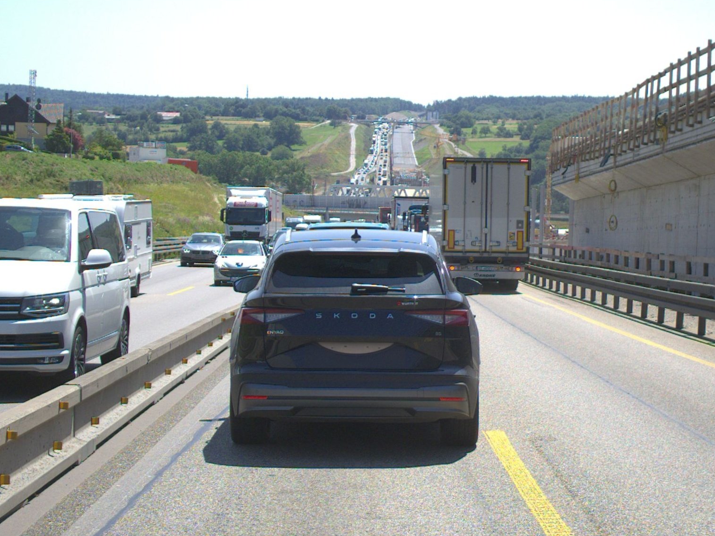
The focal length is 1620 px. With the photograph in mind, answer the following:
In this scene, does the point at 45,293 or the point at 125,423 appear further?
the point at 45,293

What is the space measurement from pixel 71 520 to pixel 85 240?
9.29 meters

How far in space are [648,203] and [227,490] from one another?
5051cm

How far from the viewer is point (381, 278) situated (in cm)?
1097

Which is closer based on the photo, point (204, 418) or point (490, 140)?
point (204, 418)

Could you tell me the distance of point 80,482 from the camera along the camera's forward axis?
10218 mm

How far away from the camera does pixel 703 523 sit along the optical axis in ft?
29.3

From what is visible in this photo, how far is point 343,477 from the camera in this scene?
34.2ft

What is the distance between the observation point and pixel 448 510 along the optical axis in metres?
9.32

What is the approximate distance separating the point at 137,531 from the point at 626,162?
49745 mm

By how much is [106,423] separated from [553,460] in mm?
3201

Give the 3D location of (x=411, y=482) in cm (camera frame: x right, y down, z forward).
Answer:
(34, 135, 1026)

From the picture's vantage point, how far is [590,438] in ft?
41.8

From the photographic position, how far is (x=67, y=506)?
9.27m

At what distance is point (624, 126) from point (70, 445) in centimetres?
4810

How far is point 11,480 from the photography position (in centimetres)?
867

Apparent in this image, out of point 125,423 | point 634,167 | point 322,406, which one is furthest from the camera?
point 634,167

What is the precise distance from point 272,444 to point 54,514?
266cm

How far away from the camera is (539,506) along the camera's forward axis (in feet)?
30.8

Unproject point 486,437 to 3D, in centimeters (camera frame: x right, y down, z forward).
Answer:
(90, 118, 1134)

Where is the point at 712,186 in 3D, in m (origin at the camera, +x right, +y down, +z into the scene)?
(10.38, -2.36, 47.10)

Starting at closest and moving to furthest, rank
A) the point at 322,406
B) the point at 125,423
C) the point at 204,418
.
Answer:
the point at 322,406
the point at 125,423
the point at 204,418

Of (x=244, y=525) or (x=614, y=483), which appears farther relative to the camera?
(x=614, y=483)
